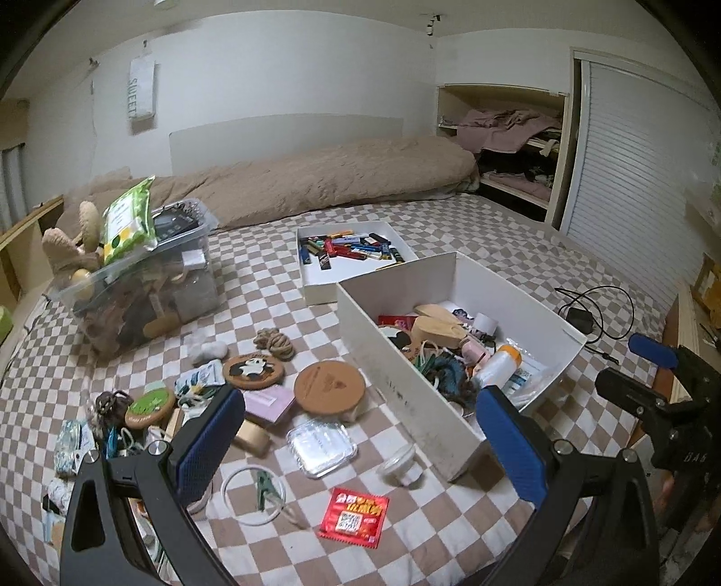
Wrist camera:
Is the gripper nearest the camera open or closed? The gripper is open, with its two blue-padded fingers spread apart.
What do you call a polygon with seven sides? A heptagon
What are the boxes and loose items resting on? A checkered bed cover
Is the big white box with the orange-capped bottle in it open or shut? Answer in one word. Open
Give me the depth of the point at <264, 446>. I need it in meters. 0.310
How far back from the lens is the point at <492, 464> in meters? 0.283
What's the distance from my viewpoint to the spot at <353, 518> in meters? 0.238
